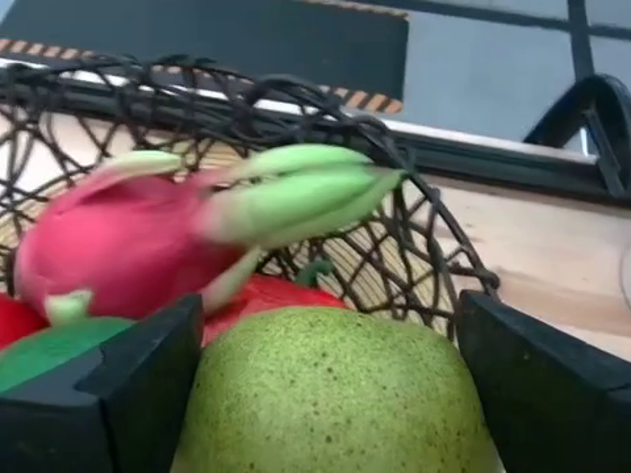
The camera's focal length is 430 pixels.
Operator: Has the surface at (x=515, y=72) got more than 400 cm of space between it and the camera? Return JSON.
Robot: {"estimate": false}
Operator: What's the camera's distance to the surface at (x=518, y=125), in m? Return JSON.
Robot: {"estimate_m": 1.685}
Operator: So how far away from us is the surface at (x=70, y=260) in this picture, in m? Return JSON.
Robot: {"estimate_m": 0.151}
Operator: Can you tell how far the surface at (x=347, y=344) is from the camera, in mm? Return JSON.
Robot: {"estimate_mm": 91}
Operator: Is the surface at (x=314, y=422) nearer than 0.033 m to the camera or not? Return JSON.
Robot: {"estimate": false}
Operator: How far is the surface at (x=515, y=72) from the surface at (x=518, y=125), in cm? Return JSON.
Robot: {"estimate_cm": 28.8}
